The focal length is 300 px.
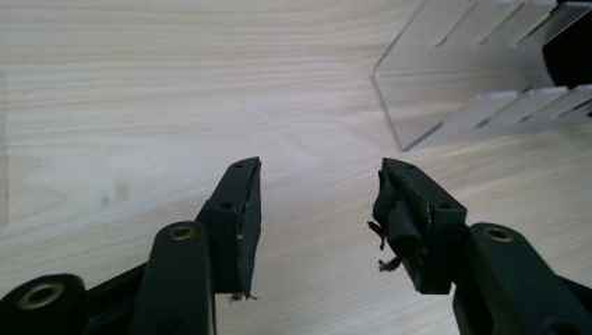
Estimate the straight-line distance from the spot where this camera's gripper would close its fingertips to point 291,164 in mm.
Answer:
74

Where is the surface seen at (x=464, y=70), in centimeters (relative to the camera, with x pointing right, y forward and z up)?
(14.4, 25.8, 8.3)

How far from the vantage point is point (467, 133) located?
0.705 feet

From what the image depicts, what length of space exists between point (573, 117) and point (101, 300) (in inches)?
13.12

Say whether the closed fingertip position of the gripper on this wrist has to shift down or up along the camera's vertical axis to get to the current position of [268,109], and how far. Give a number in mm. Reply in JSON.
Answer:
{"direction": "up", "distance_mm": 45}

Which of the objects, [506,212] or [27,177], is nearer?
[27,177]

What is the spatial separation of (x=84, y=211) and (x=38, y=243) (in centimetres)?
2.2

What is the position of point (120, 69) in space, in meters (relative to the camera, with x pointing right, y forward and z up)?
(-0.105, 0.181, 0.059)

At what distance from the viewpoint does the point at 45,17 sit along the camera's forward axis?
18.0cm

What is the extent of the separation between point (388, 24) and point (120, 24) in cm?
20.3

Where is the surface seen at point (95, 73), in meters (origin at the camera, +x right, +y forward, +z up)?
(-0.117, 0.176, 0.055)

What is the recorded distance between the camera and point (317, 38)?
22.9cm

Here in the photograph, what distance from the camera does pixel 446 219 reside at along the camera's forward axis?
7.3cm

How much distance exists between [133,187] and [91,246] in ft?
0.109

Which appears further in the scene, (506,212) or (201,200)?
(506,212)

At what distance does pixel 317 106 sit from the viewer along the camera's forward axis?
0.206 m

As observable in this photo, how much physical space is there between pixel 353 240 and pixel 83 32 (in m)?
0.206

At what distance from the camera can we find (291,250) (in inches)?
6.60

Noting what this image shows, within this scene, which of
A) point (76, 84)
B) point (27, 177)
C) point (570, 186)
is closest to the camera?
point (27, 177)

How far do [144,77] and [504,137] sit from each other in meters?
0.268

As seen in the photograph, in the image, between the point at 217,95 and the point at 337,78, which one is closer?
the point at 217,95

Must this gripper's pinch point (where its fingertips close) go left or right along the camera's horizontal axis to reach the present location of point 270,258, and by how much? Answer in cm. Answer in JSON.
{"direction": "left", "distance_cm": 2.4}

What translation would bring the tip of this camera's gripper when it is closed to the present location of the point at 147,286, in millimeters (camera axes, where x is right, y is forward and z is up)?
(-37, -58, -15)

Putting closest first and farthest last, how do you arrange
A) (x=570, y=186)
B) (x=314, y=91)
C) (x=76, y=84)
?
(x=76, y=84) < (x=314, y=91) < (x=570, y=186)

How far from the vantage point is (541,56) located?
11.32 inches

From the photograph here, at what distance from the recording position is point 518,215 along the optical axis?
0.712ft

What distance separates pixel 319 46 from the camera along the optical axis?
0.226 meters
